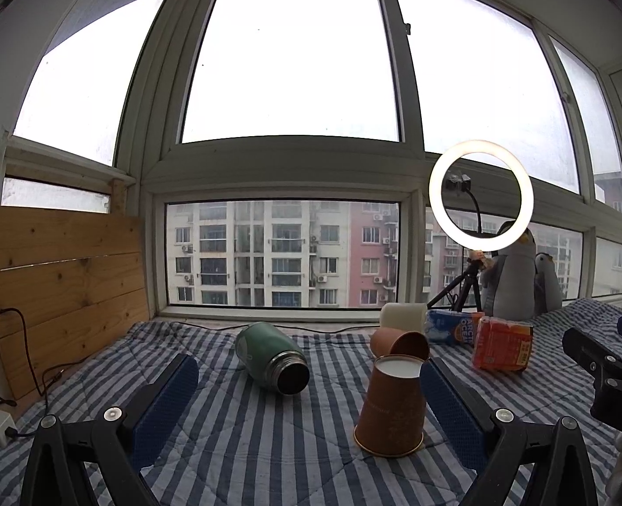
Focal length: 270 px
Query: What's the z-distance of the surface at (327, 281) from the camera?
Options: 254 mm | 713 mm | 425 mm
Result: 713 mm
Query: What's the z-distance of the surface at (172, 114) from the camera?
Options: 347 mm | 1080 mm | 612 mm
Result: 612 mm
Query: What's the z-distance of the surface at (122, 415) from the camera?
Options: 117 mm | 27 mm | 13 mm | 56 mm
Result: 56 mm
Query: What's the z-distance of the surface at (180, 152) from the camera?
Options: 389 mm | 616 mm | 246 mm
Result: 616 mm
Query: What's the z-distance of the surface at (442, 474) from the camera?
Options: 339 mm | 157 mm | 497 mm | 230 mm
Result: 157 mm
Query: What's the z-distance of the surface at (177, 68) from the camera?
Options: 599 mm | 1212 mm | 146 mm | 296 mm
Result: 599 mm
Query: Tell me the distance from the viewpoint to the surface at (310, 190).
Options: 653 mm | 202 mm | 363 mm
Result: 653 mm
Query: Between the surface at (442, 474) and the surface at (172, 114), how far is it?
Options: 453 mm | 1256 mm | 895 mm | 637 mm
Result: 895 mm
